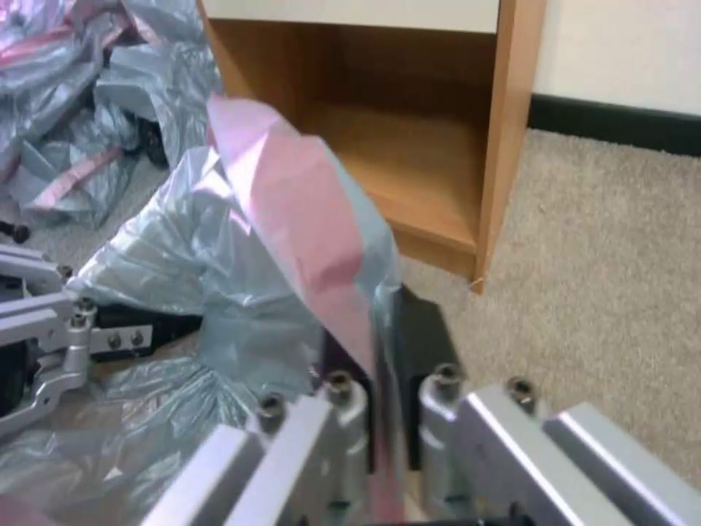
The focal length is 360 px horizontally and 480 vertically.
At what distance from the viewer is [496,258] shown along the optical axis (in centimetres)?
54.4

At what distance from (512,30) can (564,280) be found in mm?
297

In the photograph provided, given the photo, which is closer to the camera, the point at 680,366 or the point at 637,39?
the point at 680,366

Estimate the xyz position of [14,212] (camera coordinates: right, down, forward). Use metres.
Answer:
(-0.746, -0.082, 0.776)

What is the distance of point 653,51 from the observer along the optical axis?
20.68 inches

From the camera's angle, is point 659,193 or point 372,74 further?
point 372,74

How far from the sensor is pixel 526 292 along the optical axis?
0.504m

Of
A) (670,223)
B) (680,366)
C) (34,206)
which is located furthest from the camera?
(34,206)

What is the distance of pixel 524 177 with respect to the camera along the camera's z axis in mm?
611

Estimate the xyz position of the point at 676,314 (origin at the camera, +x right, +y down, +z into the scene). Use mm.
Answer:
(419, 50, 450)

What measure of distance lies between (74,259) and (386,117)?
25.65 inches

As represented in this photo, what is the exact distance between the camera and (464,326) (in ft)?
1.629

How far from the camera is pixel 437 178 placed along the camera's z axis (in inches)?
21.98

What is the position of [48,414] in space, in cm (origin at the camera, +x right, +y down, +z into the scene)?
(-14.5, 5.5, 16.7)

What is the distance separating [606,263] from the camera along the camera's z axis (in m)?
0.502

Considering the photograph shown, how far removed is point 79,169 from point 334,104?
0.546 meters

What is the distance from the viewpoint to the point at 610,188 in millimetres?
565

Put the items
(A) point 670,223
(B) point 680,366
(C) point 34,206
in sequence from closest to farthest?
(B) point 680,366 → (A) point 670,223 → (C) point 34,206

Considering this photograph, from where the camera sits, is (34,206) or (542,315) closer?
(542,315)

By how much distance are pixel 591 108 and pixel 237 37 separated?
1.921ft

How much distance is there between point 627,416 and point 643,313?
0.119 m

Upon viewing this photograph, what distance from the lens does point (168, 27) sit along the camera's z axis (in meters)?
0.799

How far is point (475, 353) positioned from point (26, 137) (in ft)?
2.915
